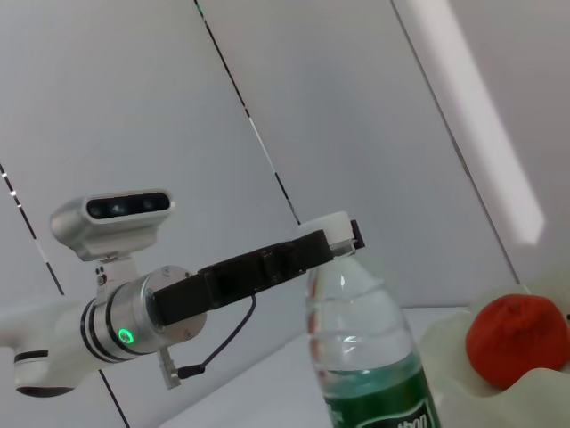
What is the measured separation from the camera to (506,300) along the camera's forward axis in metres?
0.483

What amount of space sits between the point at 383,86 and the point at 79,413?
65.7 centimetres

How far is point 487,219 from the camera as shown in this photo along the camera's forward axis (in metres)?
0.653

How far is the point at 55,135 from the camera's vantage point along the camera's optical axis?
862 mm

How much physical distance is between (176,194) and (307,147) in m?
0.240

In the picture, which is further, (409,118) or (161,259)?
(161,259)

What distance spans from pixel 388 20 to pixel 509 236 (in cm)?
29.9

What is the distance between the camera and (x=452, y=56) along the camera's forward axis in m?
0.610

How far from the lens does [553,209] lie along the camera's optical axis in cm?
57.3

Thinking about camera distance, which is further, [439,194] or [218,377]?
[218,377]

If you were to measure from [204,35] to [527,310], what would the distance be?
0.766m

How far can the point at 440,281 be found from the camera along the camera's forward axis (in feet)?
2.495

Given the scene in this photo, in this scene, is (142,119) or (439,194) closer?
(439,194)

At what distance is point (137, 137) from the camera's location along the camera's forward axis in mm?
919

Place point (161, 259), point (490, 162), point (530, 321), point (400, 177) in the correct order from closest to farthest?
point (530, 321) → point (490, 162) → point (400, 177) → point (161, 259)

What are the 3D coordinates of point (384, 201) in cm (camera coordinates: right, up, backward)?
(13.8, 2.1, -79.8)

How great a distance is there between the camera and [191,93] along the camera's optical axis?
97.2cm

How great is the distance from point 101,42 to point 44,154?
0.711 ft

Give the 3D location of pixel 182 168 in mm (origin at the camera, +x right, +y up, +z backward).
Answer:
(-191, 81, -945)

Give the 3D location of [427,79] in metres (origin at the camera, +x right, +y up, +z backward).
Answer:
(0.164, 0.162, -0.651)

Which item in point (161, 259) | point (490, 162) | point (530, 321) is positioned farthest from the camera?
point (161, 259)

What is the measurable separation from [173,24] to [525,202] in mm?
685

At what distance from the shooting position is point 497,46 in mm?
561
